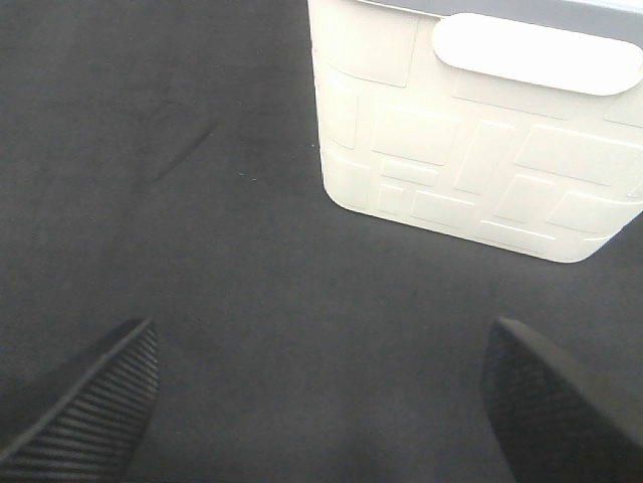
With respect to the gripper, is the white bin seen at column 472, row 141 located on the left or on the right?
right
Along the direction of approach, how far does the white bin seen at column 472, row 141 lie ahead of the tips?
0.180 m
